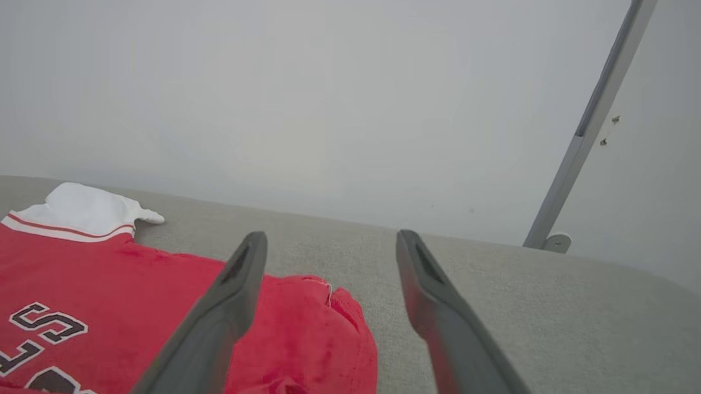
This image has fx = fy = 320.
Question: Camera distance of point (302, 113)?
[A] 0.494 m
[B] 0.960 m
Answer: [A]

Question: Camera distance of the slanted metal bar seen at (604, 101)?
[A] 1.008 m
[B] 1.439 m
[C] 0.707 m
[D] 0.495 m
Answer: [D]

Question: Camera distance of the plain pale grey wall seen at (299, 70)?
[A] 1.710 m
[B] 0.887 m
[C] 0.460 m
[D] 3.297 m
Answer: [C]

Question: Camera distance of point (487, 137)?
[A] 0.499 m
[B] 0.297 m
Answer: [A]

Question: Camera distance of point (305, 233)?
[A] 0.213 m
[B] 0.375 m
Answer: [B]

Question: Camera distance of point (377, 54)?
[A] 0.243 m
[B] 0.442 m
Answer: [B]

